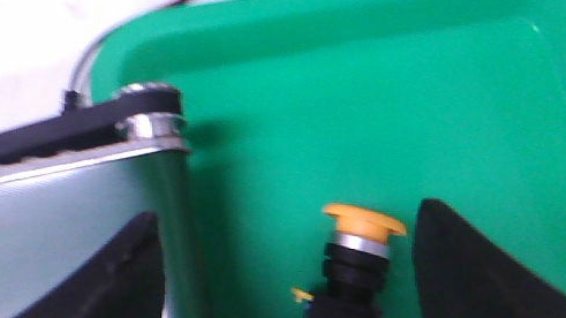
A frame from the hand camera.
**Question:** How far is the green tray at (475, 84) laterally from where the fingertips are?
**Answer:** Something like 4.0 inches right.

**Question:** Does the TCP fall short of the green tray at (475, 84) after 10 inches along its heading?
**Answer:** No

